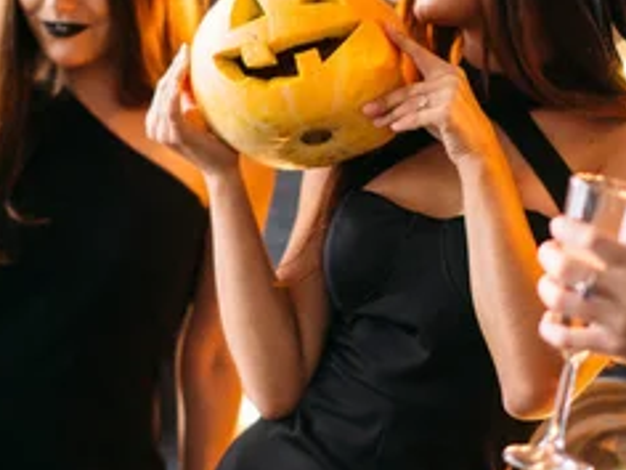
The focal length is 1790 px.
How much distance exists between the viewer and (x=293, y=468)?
252 cm

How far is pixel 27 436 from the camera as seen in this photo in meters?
3.08

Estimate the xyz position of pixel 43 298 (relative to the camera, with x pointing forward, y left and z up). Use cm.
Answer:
(309, 46, -11)

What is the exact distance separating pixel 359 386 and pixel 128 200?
767 mm

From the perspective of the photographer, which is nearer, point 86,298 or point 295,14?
point 295,14

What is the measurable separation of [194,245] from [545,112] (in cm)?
82

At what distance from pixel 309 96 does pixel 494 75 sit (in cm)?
39

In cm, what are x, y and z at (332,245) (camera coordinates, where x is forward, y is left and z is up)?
(252, -3, -1)

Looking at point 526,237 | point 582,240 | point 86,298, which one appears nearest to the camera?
point 582,240

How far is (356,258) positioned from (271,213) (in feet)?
4.43

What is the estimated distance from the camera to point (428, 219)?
8.12 feet

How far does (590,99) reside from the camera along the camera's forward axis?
2502 mm

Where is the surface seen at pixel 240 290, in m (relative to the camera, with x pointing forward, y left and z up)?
(2.54, 0.10, -0.08)

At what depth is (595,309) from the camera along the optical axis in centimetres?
169

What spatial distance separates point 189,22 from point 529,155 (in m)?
0.90

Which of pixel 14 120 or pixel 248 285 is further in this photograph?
pixel 14 120

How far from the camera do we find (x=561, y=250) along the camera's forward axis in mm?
1717

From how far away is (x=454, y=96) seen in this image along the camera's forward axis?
7.64ft

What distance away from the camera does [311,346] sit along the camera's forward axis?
8.58 feet

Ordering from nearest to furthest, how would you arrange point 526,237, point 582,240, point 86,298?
point 582,240, point 526,237, point 86,298

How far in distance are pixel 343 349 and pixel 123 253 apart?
0.66 m

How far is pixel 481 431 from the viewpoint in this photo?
8.06 ft

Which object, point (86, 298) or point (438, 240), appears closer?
point (438, 240)
